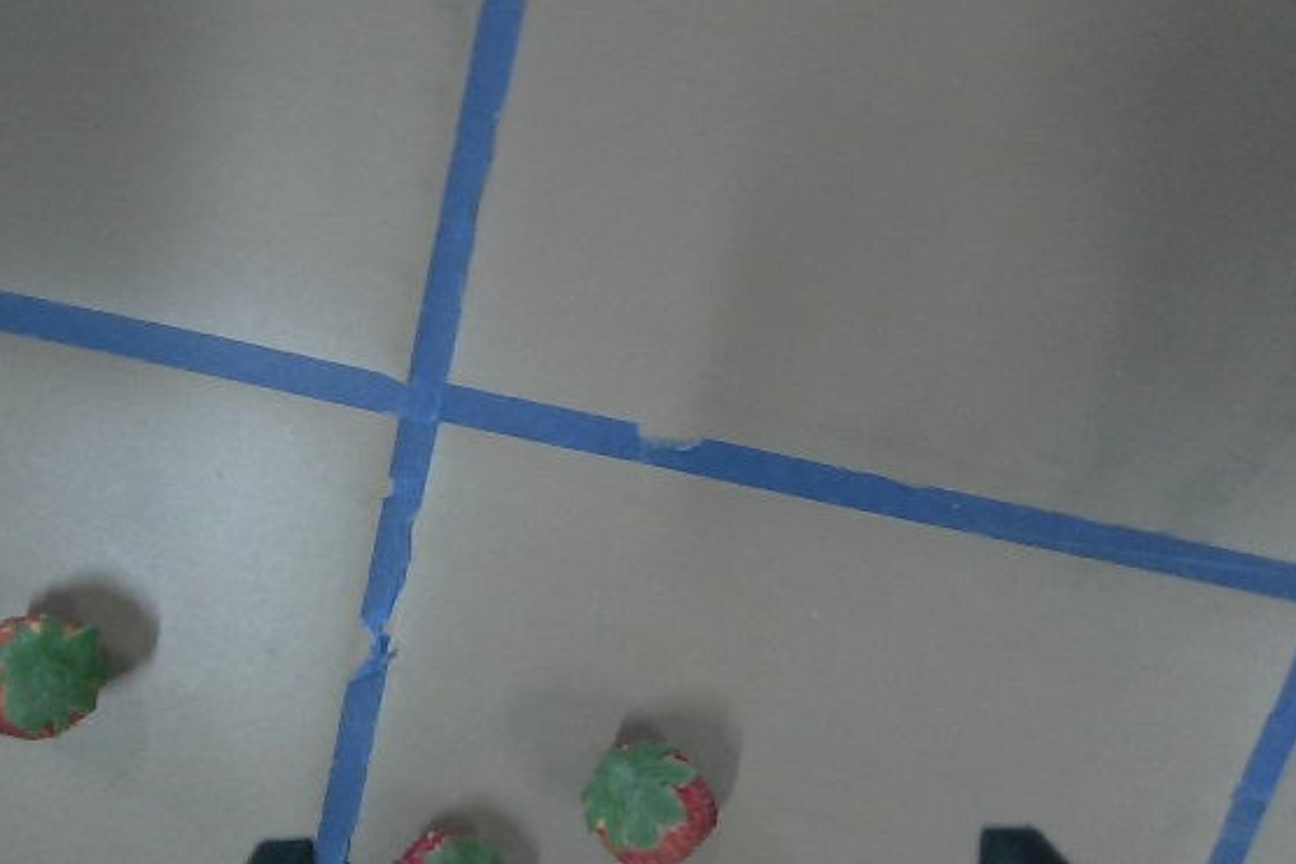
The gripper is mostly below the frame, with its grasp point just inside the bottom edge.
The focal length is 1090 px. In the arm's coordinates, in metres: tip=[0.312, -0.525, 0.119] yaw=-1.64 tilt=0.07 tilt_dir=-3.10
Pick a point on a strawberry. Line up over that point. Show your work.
Strawberry: pixel (33, 673)
Where the gripper would land: (607, 609)
Gap right in the picture ≈ -0.136 m
Gap up in the picture ≈ -0.005 m
Picture right, in the arm's axes = (cos(yaw), sin(yaw)) = (cos(-1.64), sin(-1.64)) = (-0.069, -0.998)
Picture up, in the arm's axes = (-sin(yaw), cos(yaw)) = (0.998, -0.069)
Move = gap right × picture right + gap up × picture up = -0.136 × (-0.069, -0.998) + (-0.005) × (0.998, -0.069) = (0.004, 0.136) m
Goal = tip + move = (0.312, -0.525) + (0.004, 0.136) = (0.316, -0.389) m
Distance to move = √(0.004² + 0.136²) = 0.136 m
Lined up before moving (within 0.02 m)? 0.136 ≥ 0.02, so no
